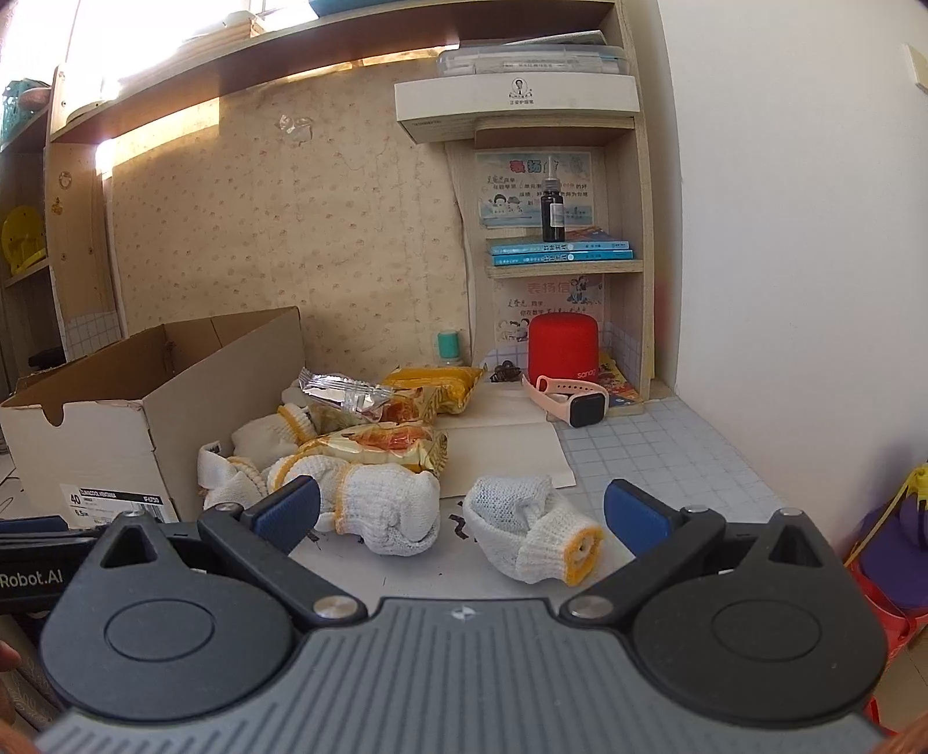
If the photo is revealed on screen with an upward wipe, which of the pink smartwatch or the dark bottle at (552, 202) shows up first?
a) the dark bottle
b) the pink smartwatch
b) the pink smartwatch
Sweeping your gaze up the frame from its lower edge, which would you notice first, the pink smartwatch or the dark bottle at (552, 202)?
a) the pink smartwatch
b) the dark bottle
a) the pink smartwatch
